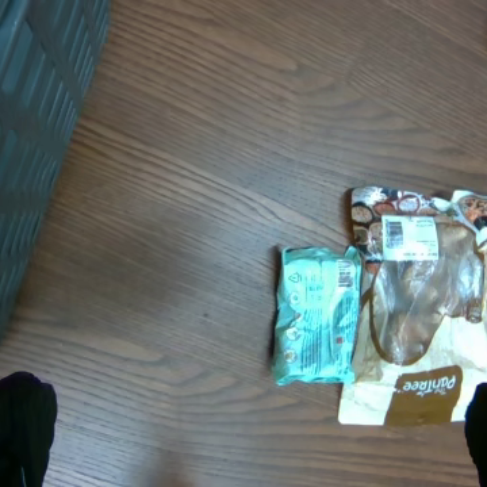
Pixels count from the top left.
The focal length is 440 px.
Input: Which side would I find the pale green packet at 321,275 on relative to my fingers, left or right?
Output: Right.
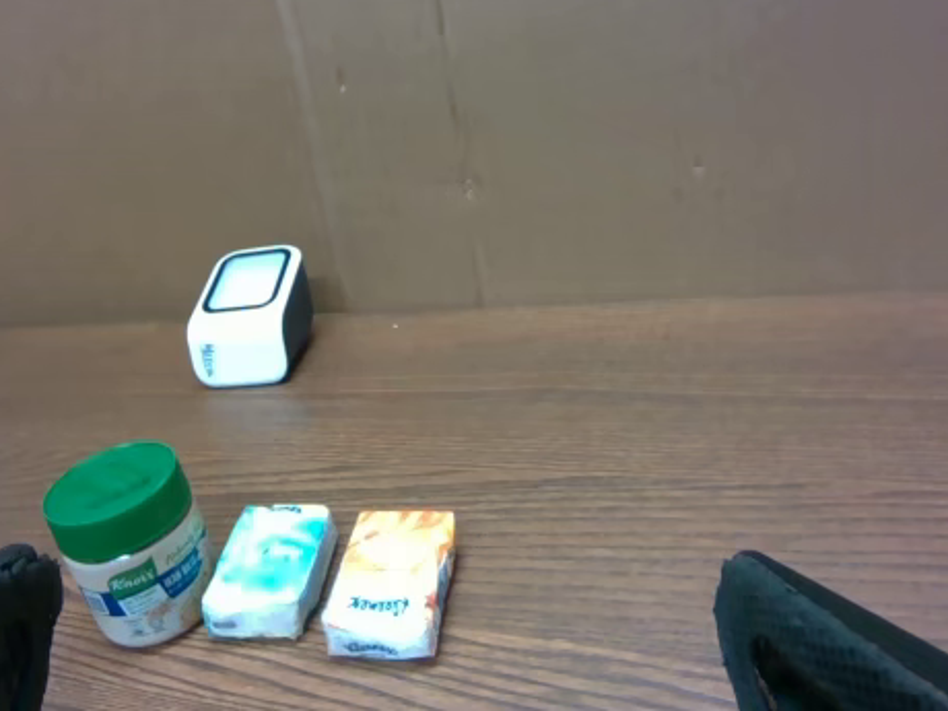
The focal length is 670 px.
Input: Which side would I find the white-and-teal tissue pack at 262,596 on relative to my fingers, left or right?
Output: Left.
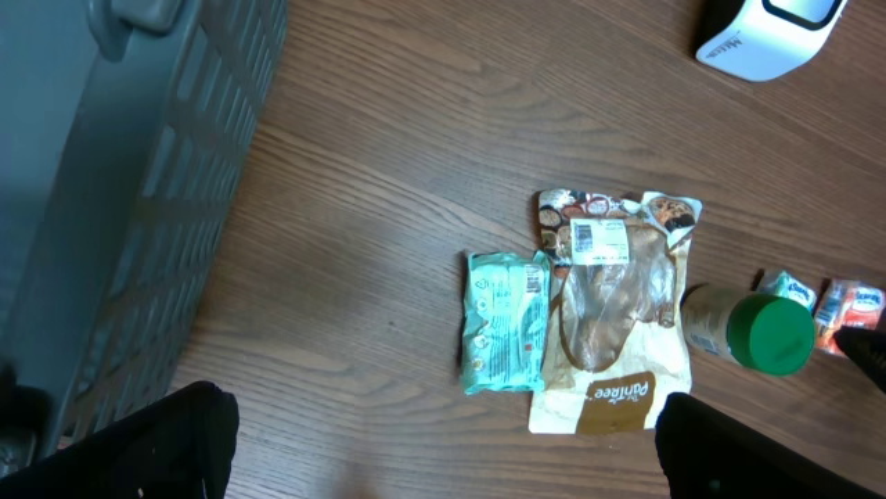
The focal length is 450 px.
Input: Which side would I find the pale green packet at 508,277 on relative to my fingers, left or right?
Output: Right.
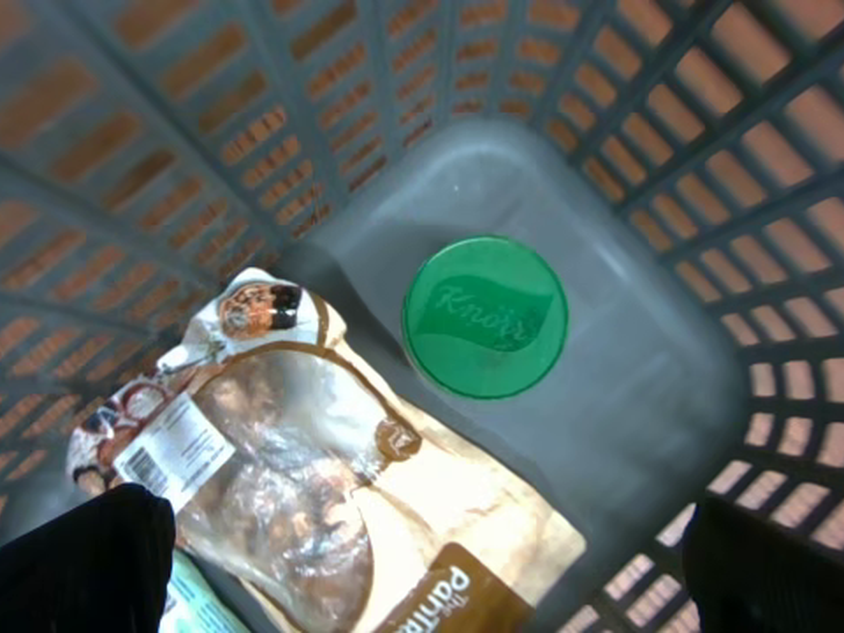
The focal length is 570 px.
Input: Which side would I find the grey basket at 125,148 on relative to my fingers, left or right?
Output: Left.
